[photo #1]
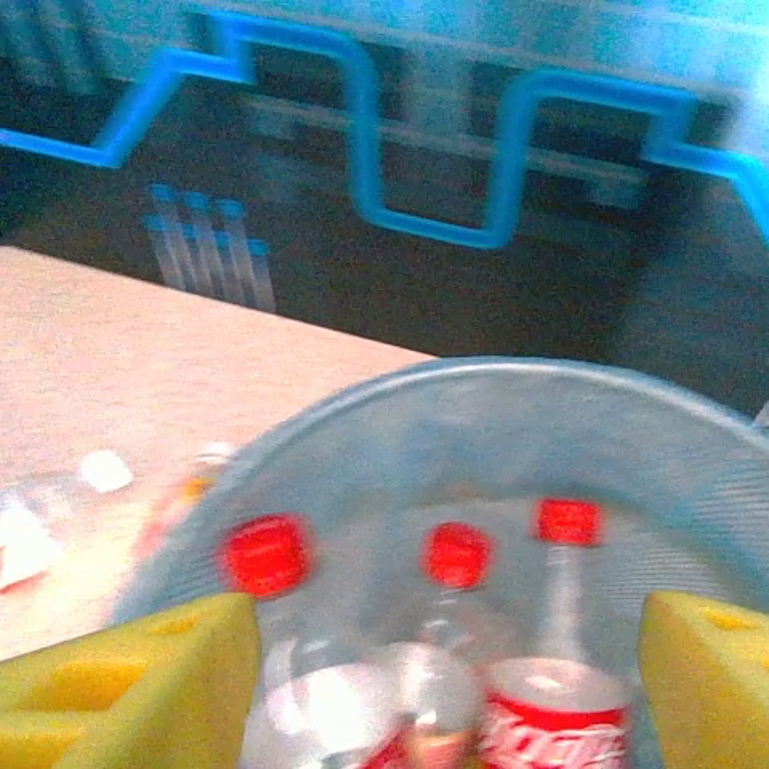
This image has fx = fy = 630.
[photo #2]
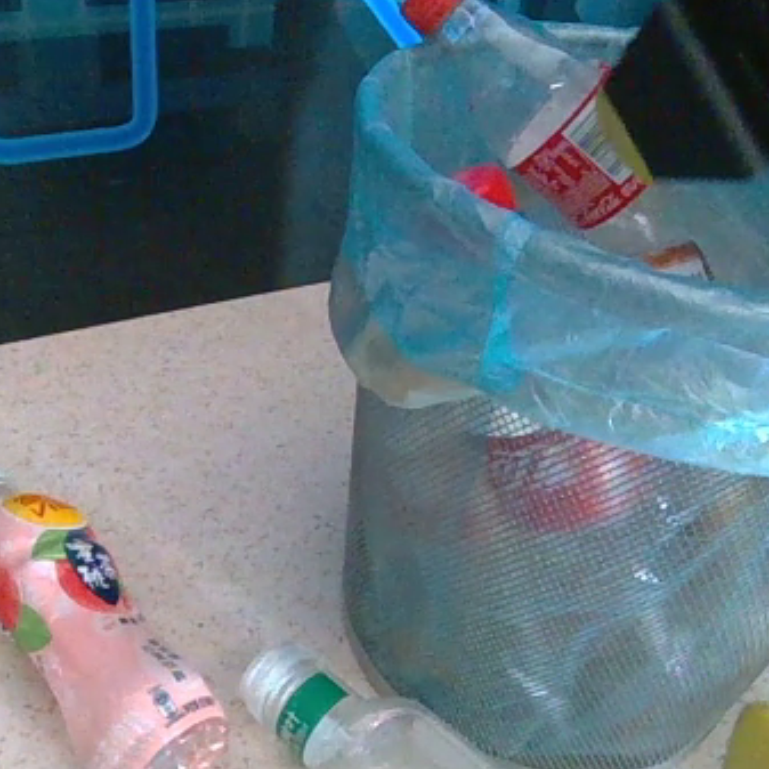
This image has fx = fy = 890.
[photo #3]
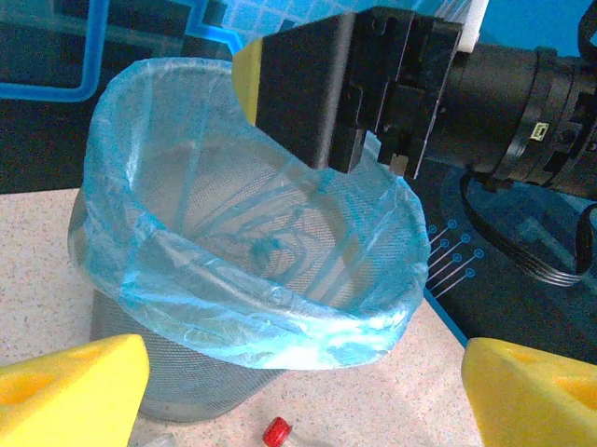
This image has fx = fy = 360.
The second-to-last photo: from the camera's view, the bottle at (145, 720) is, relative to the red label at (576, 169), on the left.
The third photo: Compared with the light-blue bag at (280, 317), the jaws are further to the right in the image.
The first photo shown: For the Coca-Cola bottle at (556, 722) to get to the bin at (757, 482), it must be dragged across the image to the right.
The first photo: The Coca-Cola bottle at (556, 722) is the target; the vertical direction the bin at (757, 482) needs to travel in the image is down.
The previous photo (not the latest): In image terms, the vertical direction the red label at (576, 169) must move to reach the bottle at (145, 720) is down.
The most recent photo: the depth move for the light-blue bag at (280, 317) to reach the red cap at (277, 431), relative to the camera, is farther
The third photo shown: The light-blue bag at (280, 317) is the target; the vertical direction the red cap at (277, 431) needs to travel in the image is up.
